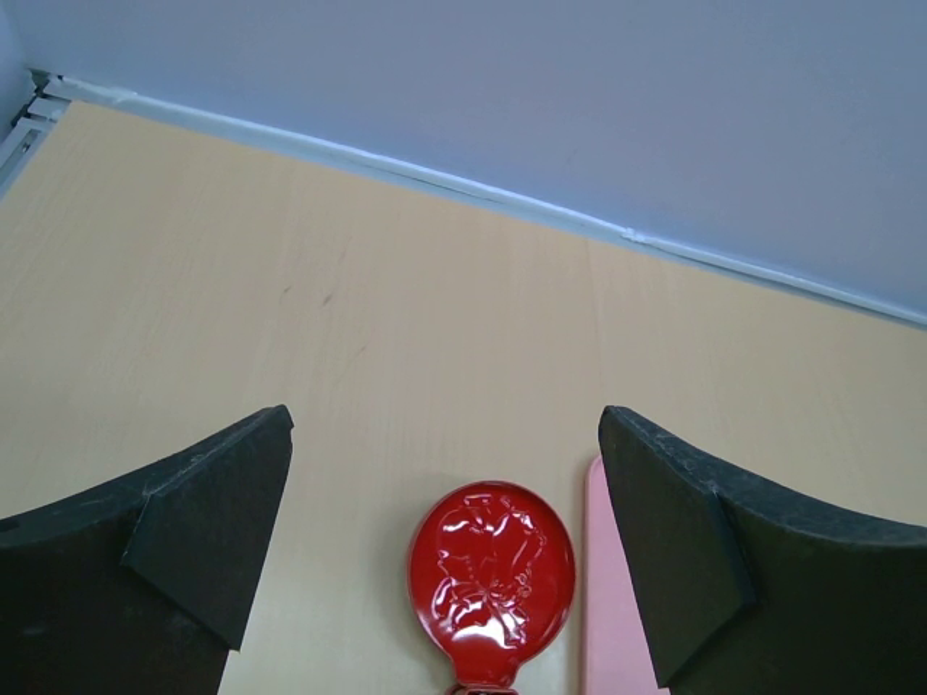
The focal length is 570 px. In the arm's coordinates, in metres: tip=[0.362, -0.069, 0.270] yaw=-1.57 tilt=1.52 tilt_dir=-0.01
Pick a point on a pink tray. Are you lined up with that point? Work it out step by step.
Pink tray: pixel (619, 666)
Spot straight below the gripper: (332, 614)
Gap right in the image ≈ 0.193 m
Gap up in the image ≈ -0.022 m
Image right, in the arm's axes = (cos(yaw), sin(yaw)) = (cos(-1.57), sin(-1.57)) = (0.001, -1.000)
Image up, in the arm's axes = (-sin(yaw), cos(yaw)) = (1.000, 0.001)
Move = gap right × image right + gap up × image up = 0.193 × (0.001, -1.000) + (-0.022) × (1.000, 0.001) = (-0.022, -0.193) m
Goal = tip + move = (0.362, -0.069) + (-0.022, -0.193) = (0.340, -0.262) m
Length of the move = √((-0.022)² + (-0.193)²) = 0.194 m
Lined up (within 0.02 m)? 0.194 ≥ 0.02, so no
